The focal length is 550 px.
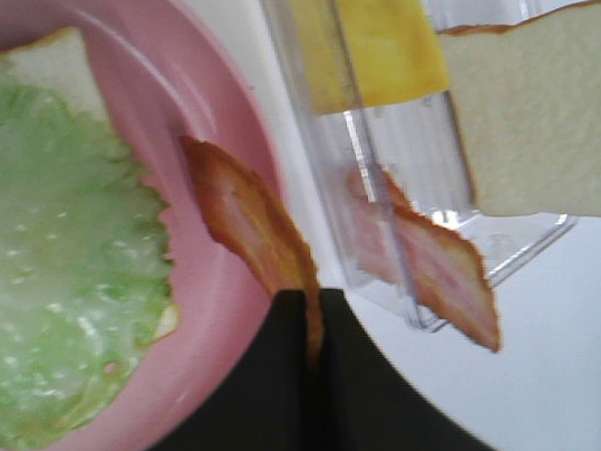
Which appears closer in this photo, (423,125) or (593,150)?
(593,150)

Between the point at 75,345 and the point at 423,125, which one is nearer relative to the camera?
the point at 75,345

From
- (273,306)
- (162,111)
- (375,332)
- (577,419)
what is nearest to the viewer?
(273,306)

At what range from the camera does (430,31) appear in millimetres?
177

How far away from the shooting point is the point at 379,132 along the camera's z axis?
28.1 cm

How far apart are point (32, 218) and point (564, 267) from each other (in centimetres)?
35.1

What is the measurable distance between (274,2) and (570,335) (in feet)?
1.043

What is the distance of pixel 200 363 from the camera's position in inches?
8.74

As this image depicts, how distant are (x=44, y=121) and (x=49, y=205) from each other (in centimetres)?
2.6

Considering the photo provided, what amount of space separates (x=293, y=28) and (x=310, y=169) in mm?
65

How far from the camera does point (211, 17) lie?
0.736 feet

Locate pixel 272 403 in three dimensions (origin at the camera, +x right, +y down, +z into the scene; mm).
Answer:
(-4, 24, 77)

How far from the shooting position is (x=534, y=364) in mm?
380

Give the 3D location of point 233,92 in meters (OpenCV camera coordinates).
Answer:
(-0.025, -0.049, 0.201)

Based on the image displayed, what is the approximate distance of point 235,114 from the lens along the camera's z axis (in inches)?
8.15

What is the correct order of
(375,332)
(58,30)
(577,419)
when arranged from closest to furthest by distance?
(58,30), (375,332), (577,419)

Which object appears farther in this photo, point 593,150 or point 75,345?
point 593,150

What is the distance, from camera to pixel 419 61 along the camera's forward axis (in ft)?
0.595

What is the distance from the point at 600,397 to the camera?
1.425 ft

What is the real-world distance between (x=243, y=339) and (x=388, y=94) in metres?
0.110

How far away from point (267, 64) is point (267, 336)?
172 millimetres

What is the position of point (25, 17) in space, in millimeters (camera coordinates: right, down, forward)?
(-90, -68, 178)

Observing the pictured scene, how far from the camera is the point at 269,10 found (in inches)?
9.38
